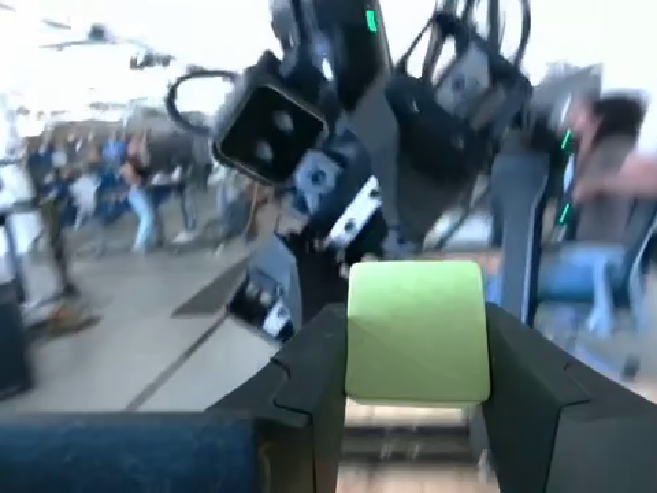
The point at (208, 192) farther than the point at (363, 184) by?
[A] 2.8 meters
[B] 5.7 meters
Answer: [B]
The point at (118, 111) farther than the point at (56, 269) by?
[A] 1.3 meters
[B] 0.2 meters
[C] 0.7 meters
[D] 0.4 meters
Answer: [C]
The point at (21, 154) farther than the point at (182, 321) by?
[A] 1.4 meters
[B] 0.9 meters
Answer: [B]
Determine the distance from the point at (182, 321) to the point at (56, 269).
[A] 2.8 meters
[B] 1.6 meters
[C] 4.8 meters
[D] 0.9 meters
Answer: [B]
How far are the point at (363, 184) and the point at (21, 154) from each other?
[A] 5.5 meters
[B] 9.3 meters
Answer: [A]
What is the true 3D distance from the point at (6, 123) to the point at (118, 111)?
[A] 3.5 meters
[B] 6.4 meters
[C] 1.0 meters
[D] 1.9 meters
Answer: [C]
